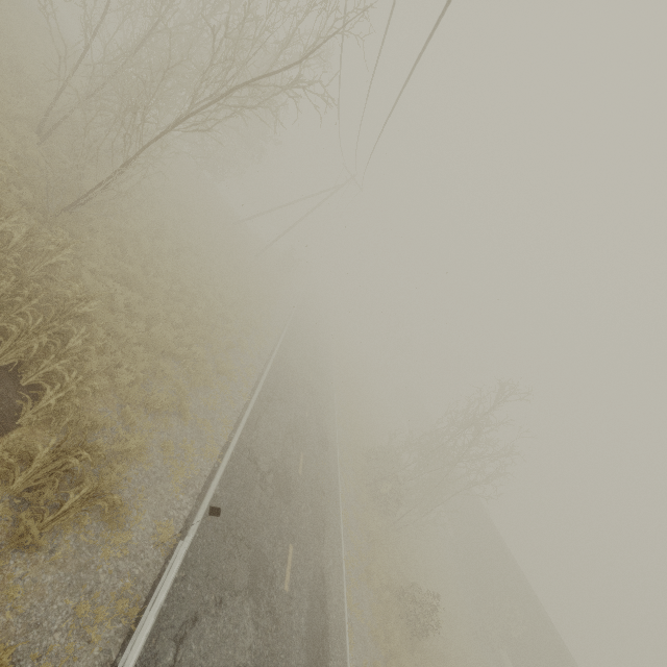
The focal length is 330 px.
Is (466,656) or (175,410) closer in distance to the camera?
(175,410)

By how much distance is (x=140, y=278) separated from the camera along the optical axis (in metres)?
12.2

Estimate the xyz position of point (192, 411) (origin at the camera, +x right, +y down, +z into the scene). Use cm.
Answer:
(-472, 260, 1116)

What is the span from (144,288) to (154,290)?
1.15 m

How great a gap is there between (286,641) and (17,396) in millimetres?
8790

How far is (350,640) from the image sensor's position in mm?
11508

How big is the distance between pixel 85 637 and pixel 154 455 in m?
3.78

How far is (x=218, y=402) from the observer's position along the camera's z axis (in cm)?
1280

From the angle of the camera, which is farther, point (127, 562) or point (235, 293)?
point (235, 293)

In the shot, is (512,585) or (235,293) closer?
(235,293)

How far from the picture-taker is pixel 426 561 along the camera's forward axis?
951 inches

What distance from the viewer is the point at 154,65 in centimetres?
1273

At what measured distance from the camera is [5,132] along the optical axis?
1025cm

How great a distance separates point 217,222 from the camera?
27141 millimetres

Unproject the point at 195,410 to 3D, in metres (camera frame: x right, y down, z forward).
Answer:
(-4.69, 2.60, 11.33)

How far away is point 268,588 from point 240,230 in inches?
1166

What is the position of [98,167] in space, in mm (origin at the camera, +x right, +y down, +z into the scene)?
(-10201, -7216, 14477)

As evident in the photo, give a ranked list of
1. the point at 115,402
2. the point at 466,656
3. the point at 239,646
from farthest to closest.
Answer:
the point at 466,656 > the point at 115,402 > the point at 239,646

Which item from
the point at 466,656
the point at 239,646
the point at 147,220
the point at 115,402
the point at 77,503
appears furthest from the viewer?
the point at 466,656

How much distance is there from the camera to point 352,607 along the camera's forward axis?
1288 centimetres
